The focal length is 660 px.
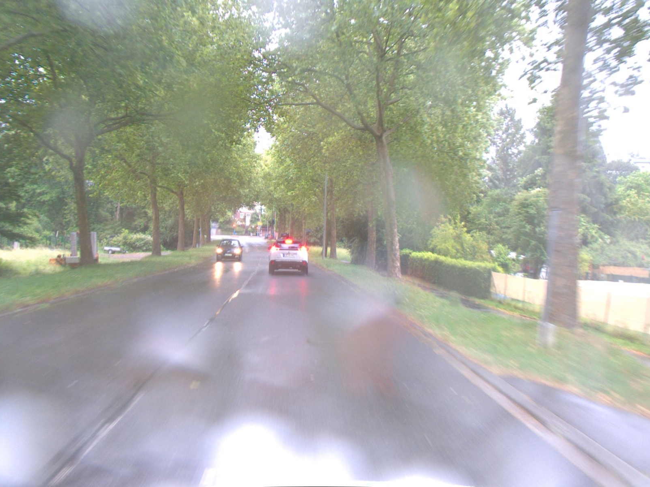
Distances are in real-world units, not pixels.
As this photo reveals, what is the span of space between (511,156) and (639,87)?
62.5 m

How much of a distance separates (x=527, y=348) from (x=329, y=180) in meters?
47.3

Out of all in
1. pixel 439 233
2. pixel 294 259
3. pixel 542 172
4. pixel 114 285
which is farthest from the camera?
pixel 542 172

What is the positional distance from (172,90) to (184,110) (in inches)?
111

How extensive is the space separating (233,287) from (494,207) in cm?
5149

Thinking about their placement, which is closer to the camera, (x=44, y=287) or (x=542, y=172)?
(x=44, y=287)

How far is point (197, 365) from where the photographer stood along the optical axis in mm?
7778

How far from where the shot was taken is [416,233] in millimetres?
62723

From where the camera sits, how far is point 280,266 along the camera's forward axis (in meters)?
29.0

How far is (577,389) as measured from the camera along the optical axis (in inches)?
279

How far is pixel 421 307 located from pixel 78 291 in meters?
8.76

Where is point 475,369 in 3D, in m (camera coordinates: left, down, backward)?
(-1.81, 1.46, -7.96)

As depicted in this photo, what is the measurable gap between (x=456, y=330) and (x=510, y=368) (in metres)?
2.53

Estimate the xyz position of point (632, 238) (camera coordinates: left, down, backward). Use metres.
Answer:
(-31.79, -0.47, -68.39)

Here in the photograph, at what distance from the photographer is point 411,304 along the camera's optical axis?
1431 cm

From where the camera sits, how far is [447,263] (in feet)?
142

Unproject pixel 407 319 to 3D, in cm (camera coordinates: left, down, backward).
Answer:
(-160, 141, -1281)

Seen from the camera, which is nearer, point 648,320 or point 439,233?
point 648,320

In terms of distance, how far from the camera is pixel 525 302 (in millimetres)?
29831

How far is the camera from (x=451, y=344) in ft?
31.5

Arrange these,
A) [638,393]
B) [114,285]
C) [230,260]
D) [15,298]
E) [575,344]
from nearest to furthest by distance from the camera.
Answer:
[638,393] → [575,344] → [15,298] → [114,285] → [230,260]

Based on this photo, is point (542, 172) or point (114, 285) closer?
point (114, 285)

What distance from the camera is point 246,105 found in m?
26.4
